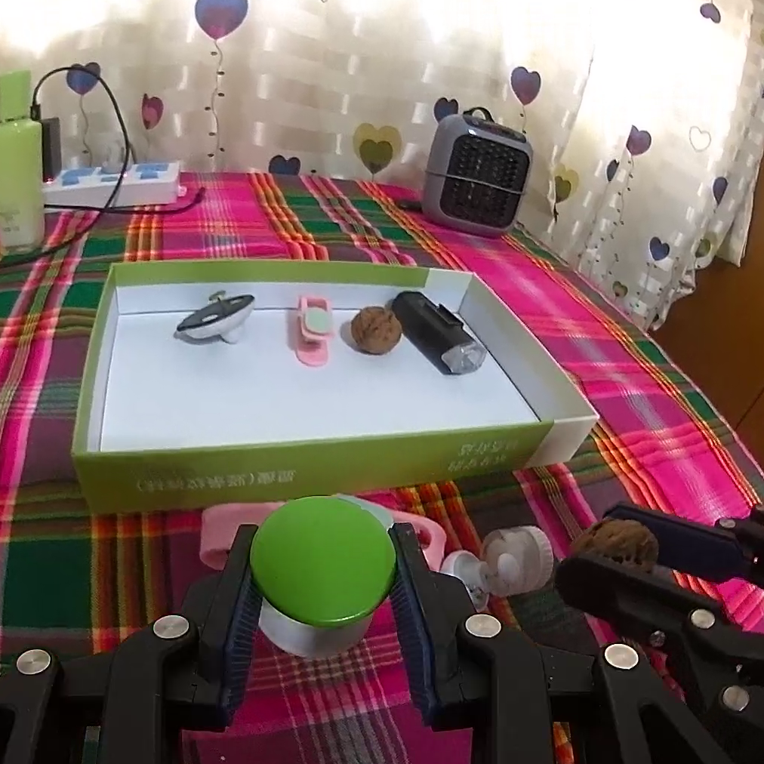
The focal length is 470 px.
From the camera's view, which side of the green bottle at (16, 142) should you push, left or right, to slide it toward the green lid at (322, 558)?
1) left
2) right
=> 1
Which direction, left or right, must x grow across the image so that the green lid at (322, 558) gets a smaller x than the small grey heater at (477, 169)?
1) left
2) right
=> 2
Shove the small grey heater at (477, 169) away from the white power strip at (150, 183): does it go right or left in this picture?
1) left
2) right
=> 2
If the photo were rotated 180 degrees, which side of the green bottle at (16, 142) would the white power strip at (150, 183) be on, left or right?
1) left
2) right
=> 1
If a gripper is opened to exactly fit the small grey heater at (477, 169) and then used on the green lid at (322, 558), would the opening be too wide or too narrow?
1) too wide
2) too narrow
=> 1
